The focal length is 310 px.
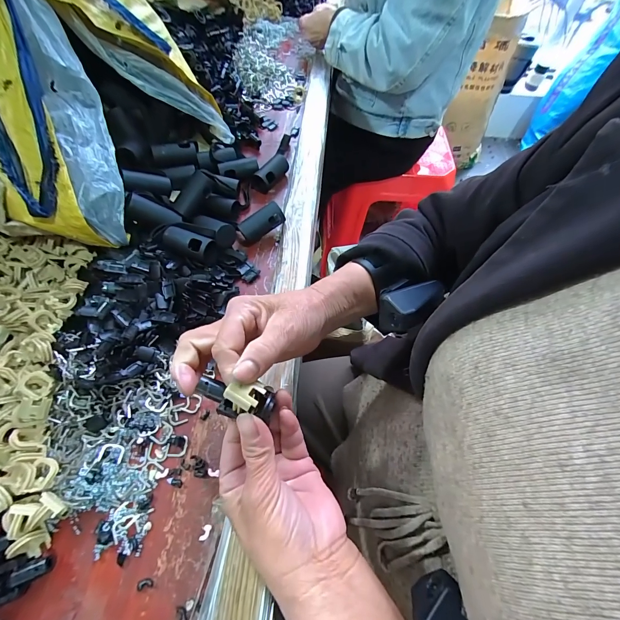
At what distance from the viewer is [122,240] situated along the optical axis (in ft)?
1.205

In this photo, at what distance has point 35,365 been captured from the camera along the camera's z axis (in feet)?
0.995

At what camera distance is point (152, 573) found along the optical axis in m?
0.243

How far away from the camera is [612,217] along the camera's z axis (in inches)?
4.91

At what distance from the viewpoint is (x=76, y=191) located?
0.324m

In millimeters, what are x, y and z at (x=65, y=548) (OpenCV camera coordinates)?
(-201, 196, 251)

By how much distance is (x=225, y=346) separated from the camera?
202 millimetres

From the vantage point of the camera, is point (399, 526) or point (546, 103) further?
point (546, 103)

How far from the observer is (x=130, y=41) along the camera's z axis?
0.387m

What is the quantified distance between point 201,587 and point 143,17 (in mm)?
653

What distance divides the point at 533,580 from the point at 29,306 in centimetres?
45.9

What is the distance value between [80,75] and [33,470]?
1.329 feet

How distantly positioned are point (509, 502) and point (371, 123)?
0.759 m

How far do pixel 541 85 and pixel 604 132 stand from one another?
2.225 metres

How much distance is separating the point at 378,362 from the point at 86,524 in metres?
0.314

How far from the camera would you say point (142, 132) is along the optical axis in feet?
1.568

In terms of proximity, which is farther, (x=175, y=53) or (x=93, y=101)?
(x=175, y=53)

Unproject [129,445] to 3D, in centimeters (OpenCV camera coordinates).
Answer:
(-17.0, 12.8, 28.9)

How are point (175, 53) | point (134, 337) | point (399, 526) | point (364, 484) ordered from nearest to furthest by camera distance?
point (399, 526), point (364, 484), point (134, 337), point (175, 53)

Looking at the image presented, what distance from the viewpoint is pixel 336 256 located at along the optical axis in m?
0.721

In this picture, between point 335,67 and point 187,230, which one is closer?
point 187,230

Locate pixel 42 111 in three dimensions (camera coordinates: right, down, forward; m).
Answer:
(-0.273, -0.203, 0.313)

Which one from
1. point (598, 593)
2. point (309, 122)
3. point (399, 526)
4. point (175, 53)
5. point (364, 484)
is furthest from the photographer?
point (309, 122)
